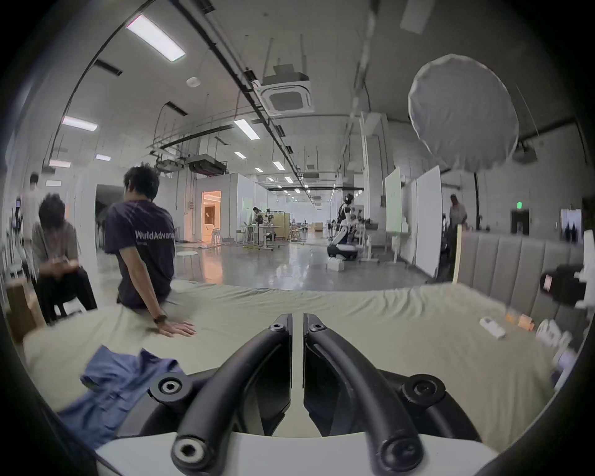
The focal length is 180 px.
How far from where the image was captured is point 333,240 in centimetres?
408.5

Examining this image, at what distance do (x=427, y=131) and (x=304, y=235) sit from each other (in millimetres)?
5993

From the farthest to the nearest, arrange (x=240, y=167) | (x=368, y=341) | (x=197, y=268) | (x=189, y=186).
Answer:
(x=240, y=167), (x=189, y=186), (x=197, y=268), (x=368, y=341)

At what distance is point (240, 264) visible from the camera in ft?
12.383

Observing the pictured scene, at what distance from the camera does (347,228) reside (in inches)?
154.76

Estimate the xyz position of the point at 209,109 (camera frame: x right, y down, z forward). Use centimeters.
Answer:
(-286.4, -416.5, 422.7)

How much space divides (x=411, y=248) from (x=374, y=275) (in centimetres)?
127.7

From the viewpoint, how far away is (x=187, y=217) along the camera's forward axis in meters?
6.500

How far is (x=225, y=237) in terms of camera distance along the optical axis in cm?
685.8

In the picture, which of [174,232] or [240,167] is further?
[240,167]

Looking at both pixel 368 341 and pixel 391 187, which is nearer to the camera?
pixel 368 341

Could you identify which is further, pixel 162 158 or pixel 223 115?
pixel 162 158

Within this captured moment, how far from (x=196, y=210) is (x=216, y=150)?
275.1cm

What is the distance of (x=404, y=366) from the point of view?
1.118ft

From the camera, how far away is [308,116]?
5.523 m

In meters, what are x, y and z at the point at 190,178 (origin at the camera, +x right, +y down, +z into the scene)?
(-4.681, -2.604, 6.485)

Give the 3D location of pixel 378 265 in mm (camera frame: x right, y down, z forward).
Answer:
(1758, 571, 3551)

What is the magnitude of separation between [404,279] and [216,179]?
24.758ft

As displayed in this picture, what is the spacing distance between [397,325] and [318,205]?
6.591 metres

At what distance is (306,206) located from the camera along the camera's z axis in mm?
7015

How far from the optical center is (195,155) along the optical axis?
574.3 centimetres

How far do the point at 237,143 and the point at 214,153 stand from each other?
1.083 metres

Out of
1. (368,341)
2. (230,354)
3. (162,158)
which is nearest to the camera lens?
(230,354)
